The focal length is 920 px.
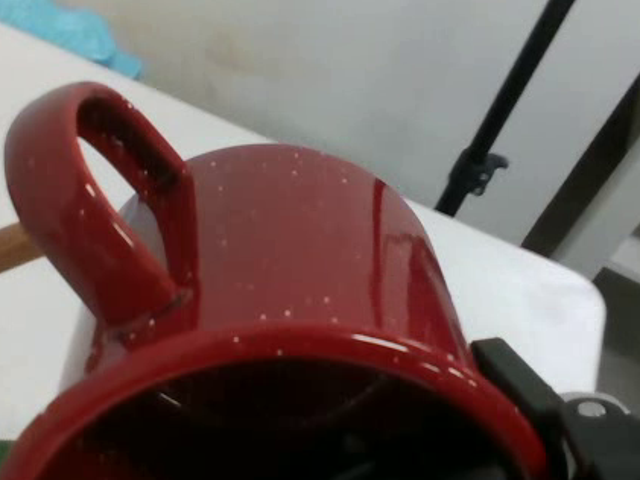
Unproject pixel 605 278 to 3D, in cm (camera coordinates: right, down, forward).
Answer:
(46.3, 6.3, 149.1)

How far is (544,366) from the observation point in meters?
0.599

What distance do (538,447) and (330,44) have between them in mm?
963

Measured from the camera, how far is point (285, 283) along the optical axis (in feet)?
0.451

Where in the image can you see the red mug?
(281,359)

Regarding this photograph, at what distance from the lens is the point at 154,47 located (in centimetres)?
111.5

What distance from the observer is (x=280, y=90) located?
3.706 ft

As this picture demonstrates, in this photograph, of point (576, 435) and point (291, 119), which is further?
point (291, 119)

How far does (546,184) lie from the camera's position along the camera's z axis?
3.790ft

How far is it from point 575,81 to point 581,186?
49.0 centimetres

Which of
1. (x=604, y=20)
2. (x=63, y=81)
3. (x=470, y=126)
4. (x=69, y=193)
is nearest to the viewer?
(x=69, y=193)

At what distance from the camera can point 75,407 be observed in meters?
0.125

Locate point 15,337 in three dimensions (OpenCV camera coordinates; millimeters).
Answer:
(-168, 54, 510)

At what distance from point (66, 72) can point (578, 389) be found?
0.410 meters

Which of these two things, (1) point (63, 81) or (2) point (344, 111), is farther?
(2) point (344, 111)

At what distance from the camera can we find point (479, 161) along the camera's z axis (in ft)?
2.687

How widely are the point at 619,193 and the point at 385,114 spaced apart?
29.8 cm

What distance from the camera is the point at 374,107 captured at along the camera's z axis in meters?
1.125
